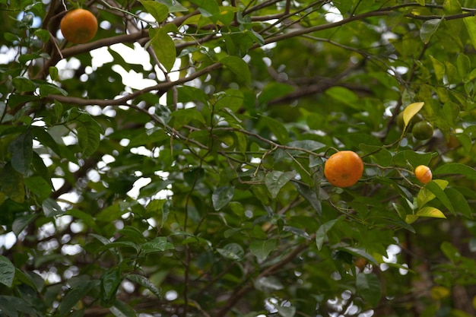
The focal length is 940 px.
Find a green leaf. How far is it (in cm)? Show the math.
Position in the image: (163, 47)
Edge pixels: (155, 29), (171, 69)
Span in the image = sqrt((171 - 155)**2 + (69 - 29)**2) = 43 px
Physical span ~ 6.8 cm
Distance from the camera = focal length * physical span / span in the image = 940 * 6.8 / 43 = 148.7 cm
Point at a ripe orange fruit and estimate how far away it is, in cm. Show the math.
Position in the image: (344, 169)
Edge pixels: (325, 176), (362, 161)
Span in the image = sqrt((362 - 325)**2 + (176 - 161)**2) = 40 px
Physical span ~ 6.0 cm
Distance from the camera = focal length * physical span / span in the image = 940 * 6.0 / 40 = 141.0 cm
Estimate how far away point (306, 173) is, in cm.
160.2
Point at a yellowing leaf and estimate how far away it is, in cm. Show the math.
Position in the image: (430, 213)
Edge pixels: (417, 211), (445, 217)
Span in the image = sqrt((445 - 417)**2 + (217 - 211)**2) = 29 px
Physical span ~ 4.6 cm
Distance from the camera = focal length * physical span / span in the image = 940 * 4.6 / 29 = 149.1 cm
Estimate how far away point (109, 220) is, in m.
1.81
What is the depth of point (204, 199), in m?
1.98
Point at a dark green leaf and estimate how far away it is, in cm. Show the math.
Position in the image: (22, 152)
Edge pixels: (20, 172), (28, 129)
Span in the image = sqrt((28 - 20)**2 + (172 - 129)**2) = 44 px
Physical span ~ 7.2 cm
Distance from the camera = focal length * physical span / span in the image = 940 * 7.2 / 44 = 153.8 cm
